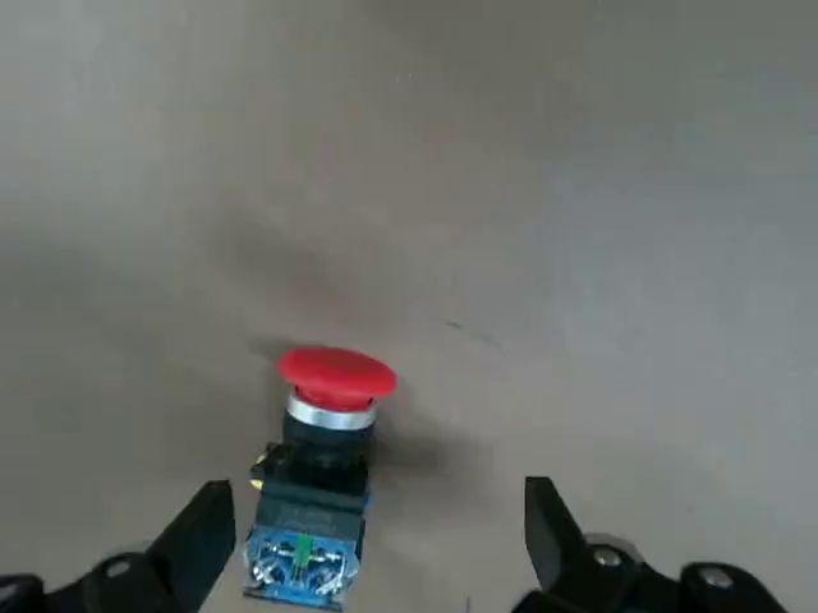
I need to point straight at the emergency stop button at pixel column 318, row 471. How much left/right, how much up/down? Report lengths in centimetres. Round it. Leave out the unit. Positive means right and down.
-2, -1
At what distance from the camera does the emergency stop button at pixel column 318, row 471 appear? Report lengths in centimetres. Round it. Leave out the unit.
15
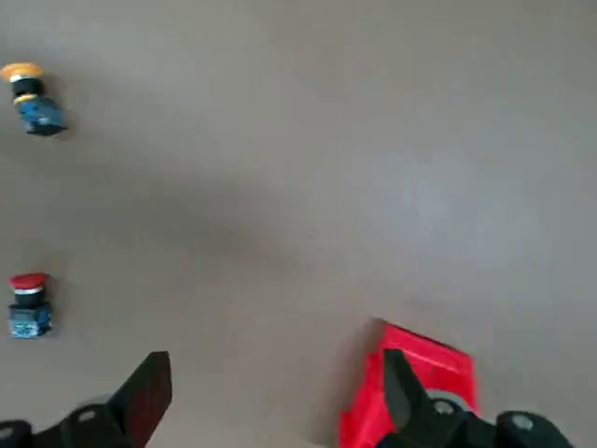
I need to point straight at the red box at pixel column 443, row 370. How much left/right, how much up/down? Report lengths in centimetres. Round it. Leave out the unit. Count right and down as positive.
18, 15
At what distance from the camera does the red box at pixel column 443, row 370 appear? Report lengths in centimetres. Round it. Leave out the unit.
43
